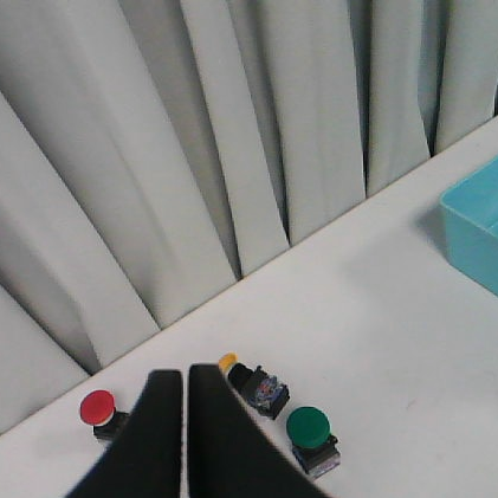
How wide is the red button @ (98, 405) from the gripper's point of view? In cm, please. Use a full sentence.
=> In reality, the red button @ (98, 405) is 3.6 cm wide.
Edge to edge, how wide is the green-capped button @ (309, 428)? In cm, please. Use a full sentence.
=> The green-capped button @ (309, 428) is roughly 3.7 cm across.
